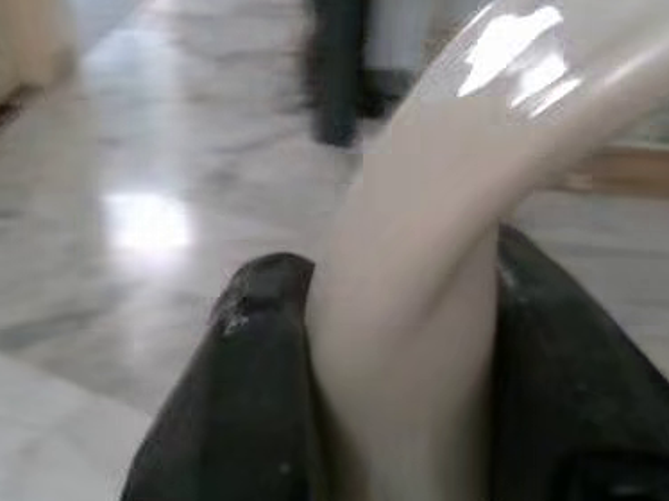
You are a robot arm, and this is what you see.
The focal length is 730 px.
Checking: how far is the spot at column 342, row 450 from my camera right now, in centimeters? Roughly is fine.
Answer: 7 cm
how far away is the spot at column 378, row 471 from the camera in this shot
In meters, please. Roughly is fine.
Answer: 0.07 m
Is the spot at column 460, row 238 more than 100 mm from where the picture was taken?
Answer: no
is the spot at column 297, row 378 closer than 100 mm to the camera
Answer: yes
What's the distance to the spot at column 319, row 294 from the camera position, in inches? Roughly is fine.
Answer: 3 in
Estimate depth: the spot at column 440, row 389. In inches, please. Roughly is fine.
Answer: 3 in
